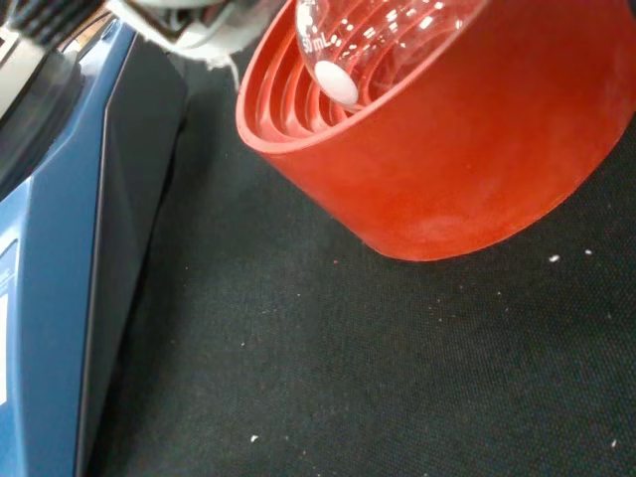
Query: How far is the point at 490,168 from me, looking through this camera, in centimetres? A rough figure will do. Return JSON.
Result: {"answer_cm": 13}
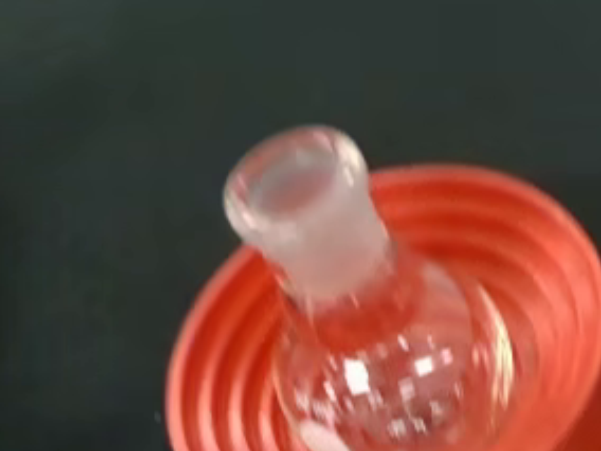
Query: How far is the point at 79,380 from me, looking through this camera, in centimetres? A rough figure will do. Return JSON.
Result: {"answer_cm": 36}
